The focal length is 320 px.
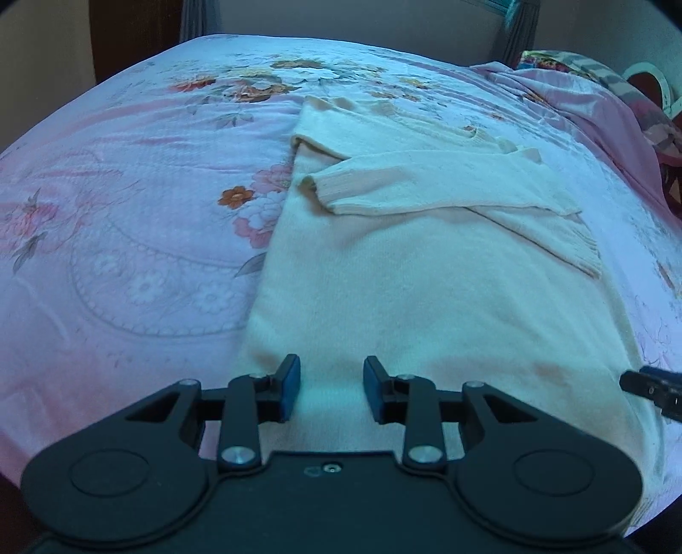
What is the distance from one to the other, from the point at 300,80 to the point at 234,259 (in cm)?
47.0

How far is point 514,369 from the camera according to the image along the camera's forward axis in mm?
180

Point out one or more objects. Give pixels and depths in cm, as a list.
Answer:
- cream knit sweater (426,277): 21.8 cm
- floral bedspread (128,256): 20.2 cm

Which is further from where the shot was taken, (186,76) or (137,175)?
(186,76)

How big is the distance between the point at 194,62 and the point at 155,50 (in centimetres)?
155.6

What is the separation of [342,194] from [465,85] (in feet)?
2.542

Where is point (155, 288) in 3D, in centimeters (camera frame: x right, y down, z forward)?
(-11.7, -0.1, 18.7)

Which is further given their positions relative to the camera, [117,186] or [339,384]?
[117,186]

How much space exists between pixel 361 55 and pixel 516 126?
21.47 inches

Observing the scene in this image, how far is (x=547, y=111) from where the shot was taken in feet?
2.242

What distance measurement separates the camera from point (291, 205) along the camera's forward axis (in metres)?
0.244

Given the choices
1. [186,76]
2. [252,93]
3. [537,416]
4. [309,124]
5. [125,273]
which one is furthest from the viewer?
[186,76]

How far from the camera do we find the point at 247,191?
263 mm

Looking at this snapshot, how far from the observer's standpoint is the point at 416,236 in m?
0.243

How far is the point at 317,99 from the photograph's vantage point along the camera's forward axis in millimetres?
403

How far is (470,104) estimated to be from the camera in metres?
0.572

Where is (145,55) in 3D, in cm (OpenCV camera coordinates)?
(-129.1, -161.0, 144.2)

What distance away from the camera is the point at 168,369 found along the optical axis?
0.155 m
